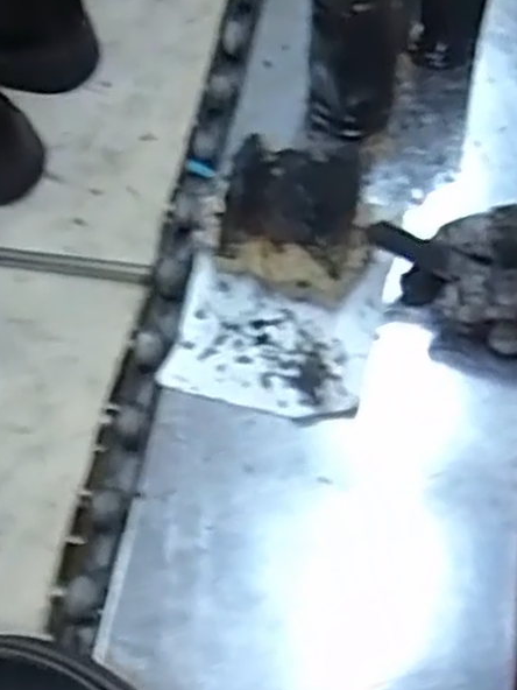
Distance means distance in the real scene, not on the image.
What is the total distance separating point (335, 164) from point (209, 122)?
18.9 centimetres

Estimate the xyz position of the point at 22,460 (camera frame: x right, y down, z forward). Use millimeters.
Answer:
(-152, 75, 594)

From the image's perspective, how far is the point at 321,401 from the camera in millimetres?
568

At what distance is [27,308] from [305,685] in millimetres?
323

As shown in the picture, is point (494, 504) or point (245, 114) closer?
point (494, 504)

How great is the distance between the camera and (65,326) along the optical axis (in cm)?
64.5

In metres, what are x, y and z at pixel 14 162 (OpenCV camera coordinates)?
(-0.176, -0.131, 0.672)

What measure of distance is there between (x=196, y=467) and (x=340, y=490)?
0.089 metres

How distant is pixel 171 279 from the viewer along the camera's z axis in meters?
0.658

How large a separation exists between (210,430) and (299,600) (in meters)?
0.117

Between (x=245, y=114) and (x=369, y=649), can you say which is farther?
(x=245, y=114)

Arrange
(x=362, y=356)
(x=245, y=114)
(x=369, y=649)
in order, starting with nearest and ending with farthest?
(x=369, y=649) → (x=362, y=356) → (x=245, y=114)

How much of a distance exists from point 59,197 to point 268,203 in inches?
7.98

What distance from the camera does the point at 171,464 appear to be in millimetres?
560

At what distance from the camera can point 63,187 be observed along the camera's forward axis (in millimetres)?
691

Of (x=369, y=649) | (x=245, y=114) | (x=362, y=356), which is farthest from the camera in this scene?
(x=245, y=114)

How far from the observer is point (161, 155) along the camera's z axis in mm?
708

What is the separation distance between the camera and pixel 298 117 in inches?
26.84

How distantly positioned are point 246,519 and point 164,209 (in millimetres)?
259

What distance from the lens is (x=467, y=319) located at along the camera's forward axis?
1.830 feet

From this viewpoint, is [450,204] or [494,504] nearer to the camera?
[494,504]

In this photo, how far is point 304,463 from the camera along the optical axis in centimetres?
56.0

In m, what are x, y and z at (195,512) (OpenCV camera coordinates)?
(-0.038, 0.100, 0.545)
